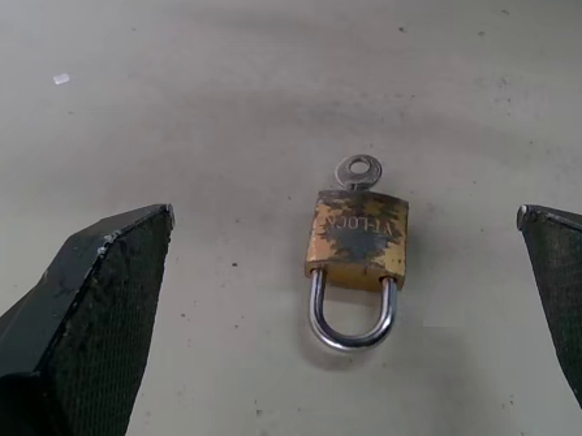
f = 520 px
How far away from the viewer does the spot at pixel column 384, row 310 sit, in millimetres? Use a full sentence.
Measured from the camera, the spot at pixel column 384, row 310 is 117 mm away.
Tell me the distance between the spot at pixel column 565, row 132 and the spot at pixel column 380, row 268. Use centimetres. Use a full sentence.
The direct distance between the spot at pixel column 565, row 132 and the spot at pixel column 380, row 268 works out to 8.5 cm.
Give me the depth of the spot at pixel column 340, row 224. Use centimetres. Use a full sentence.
The spot at pixel column 340, row 224 lies at roughly 12.5 cm from the camera.
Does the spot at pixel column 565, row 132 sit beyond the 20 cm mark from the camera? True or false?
false
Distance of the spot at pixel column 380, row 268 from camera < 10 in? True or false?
true
